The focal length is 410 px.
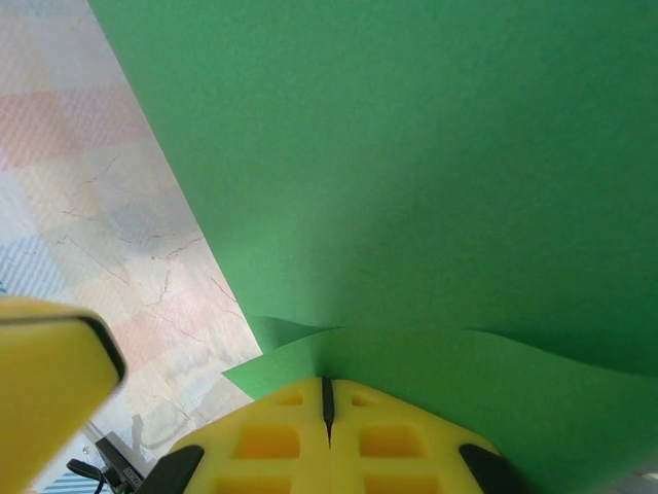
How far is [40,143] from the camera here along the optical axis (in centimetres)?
16.4

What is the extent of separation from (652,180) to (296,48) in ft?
0.16

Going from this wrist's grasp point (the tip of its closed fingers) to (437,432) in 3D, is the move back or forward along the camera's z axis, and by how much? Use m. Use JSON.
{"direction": "back", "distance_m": 0.027}

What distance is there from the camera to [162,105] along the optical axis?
9.1 centimetres

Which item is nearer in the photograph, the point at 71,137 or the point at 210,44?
the point at 210,44

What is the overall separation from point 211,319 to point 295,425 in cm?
6.1

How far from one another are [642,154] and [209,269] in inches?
3.79

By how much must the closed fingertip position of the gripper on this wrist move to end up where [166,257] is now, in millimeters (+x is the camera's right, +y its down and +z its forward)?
(-51, -32, 34)

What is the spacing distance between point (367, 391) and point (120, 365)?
4.8 centimetres

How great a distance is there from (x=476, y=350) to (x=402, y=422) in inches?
0.77

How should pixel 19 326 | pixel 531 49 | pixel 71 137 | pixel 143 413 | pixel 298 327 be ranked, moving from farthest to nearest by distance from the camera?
pixel 143 413 > pixel 71 137 > pixel 298 327 > pixel 19 326 > pixel 531 49

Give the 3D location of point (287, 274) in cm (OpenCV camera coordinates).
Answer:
(-0.8, 0.5, 8.6)

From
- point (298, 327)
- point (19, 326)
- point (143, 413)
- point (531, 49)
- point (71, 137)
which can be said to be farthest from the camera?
point (143, 413)

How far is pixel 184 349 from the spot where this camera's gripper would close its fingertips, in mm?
79

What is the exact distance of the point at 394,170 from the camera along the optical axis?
2.33 inches

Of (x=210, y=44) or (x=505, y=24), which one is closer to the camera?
(x=505, y=24)

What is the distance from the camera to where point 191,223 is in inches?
4.22

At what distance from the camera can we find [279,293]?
91 mm

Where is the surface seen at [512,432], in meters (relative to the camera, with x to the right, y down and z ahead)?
(0.029, 0.028, 0.061)

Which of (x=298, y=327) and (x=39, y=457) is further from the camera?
(x=298, y=327)

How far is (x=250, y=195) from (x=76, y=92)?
8.0 cm

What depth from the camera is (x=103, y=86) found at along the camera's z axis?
0.357 ft

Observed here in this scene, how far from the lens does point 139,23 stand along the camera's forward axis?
84mm

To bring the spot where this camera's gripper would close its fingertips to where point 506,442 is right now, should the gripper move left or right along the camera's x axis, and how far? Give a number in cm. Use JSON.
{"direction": "right", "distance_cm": 2.7}

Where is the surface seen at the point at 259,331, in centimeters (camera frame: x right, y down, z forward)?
(-1.7, 2.1, 10.4)

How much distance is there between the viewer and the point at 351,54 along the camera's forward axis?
5.5cm

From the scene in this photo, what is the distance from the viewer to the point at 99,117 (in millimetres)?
118
